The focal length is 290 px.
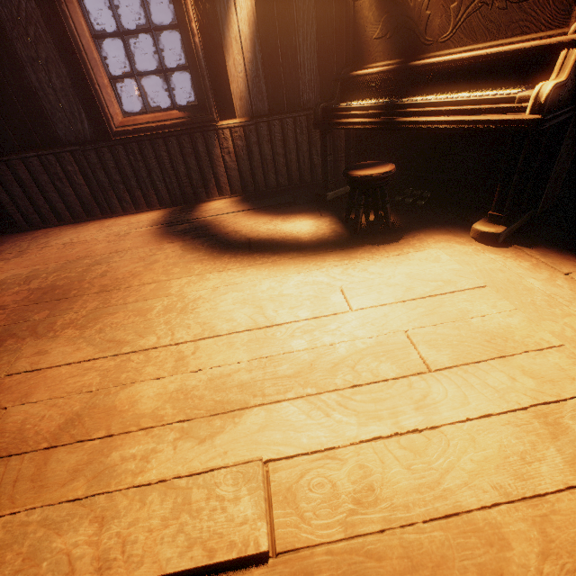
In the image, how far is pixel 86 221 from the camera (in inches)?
146

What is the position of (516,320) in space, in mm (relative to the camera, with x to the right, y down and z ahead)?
(1135, 163, 1433)

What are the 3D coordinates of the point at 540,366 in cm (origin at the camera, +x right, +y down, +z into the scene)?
(106, 33, 121)

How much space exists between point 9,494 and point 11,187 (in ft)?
12.4

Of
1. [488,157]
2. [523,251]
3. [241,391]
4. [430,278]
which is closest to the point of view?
[241,391]

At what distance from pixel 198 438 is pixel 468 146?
280cm

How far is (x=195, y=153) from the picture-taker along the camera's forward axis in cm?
346

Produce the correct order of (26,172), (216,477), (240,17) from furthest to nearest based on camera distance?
(26,172) → (240,17) → (216,477)

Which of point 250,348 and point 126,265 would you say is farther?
point 126,265

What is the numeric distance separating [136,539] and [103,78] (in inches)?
152

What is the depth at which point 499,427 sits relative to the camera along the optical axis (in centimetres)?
103

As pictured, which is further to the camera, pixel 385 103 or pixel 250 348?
pixel 385 103

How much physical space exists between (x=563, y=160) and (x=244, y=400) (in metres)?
2.79

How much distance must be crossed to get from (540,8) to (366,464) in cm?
273

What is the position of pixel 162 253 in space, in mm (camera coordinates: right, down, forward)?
(-1138, -314, 2611)

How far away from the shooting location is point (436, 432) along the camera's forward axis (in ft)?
3.41

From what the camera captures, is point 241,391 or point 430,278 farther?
point 430,278

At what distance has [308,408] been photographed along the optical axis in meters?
1.18

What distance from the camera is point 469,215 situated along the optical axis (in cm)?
249

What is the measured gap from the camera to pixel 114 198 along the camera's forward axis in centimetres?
361

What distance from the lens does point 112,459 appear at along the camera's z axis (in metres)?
1.10

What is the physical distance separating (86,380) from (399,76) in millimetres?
3086

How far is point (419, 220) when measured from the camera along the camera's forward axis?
99.7 inches
